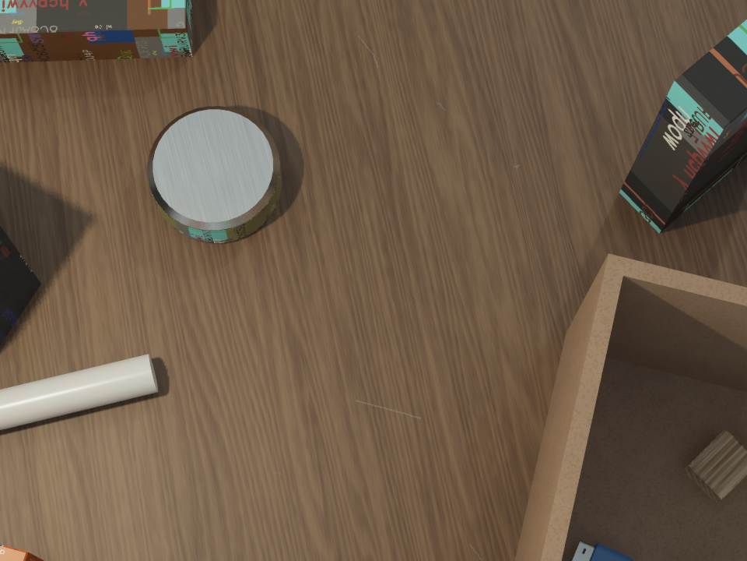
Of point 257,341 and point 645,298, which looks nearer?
point 645,298

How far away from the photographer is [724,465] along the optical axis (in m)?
0.931

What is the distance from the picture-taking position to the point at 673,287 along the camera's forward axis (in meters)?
0.808

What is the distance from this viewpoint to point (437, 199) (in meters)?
1.001

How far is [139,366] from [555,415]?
10.16 inches

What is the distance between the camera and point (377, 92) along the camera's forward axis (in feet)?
3.353

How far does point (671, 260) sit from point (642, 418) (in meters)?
0.108

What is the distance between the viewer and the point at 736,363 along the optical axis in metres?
0.910

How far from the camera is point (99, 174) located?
100.3cm

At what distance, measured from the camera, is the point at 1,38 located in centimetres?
98.9

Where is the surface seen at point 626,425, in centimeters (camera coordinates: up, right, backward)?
(-9.2, 16.0, -95.7)

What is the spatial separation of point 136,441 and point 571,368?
28.1cm

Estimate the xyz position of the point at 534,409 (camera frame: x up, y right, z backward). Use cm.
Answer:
(-8.2, 10.2, -96.2)

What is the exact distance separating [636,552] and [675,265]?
18.9 cm

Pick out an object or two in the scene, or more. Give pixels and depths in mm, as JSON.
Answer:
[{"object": "block", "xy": [719, 466], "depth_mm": 931}]

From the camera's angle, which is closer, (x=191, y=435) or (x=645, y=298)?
(x=645, y=298)

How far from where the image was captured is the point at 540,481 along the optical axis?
88.9cm

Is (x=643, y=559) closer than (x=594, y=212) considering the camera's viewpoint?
Yes
